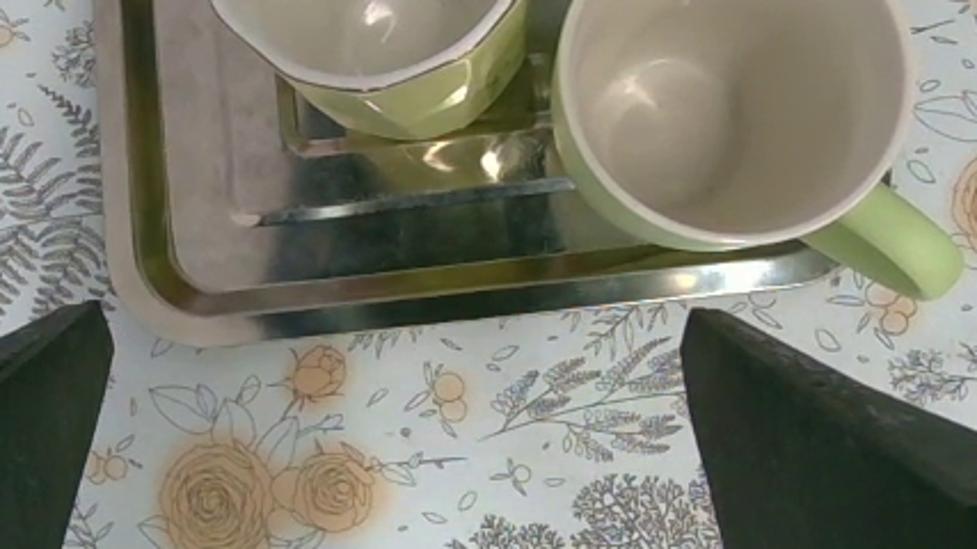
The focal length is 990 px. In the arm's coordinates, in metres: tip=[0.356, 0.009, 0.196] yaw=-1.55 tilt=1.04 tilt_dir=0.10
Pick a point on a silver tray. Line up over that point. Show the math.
Silver tray: at (186, 298)
Where the gripper would land: (468, 349)
Gap right in the image ≈ -0.097 m
Gap up in the image ≈ 0.017 m
Image right, in the arm's axes = (cos(yaw), sin(yaw)) = (cos(-1.55), sin(-1.55)) = (0.021, -1.000)
Image up, in the arm's axes = (-sin(yaw), cos(yaw)) = (1.000, 0.021)
Move = gap right · image right + gap up · image up = -0.097 · (0.021, -1.000) + 0.017 · (1.000, 0.021) = (0.015, 0.097) m
Target = tip + move = (0.356, 0.009) + (0.015, 0.097) = (0.371, 0.106) m
Distance to move = √(0.015² + 0.097²) = 0.098 m
Lined up before moving (within 0.02 m)? 0.098 ≥ 0.02, so no
